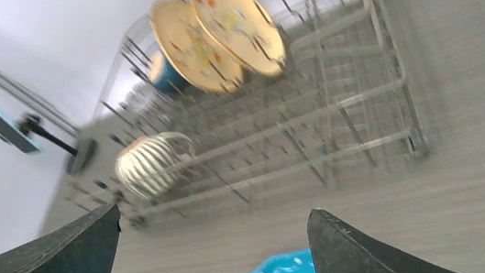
Quick check: width of the striped mug at pixel (x=142, y=163) (centimeters)? Round it. Don't use digits. Answer: twelve centimetres
Please estimate how far the striped mug at pixel (x=142, y=163) lies from the phone at pixel (x=6, y=126). Report lengths in centimeters. Round it. Don't use digits. Answer: forty-five centimetres
From the camera's point of view, which is nearer: the phone at pixel (x=6, y=126) or the striped mug at pixel (x=142, y=163)? Answer: the striped mug
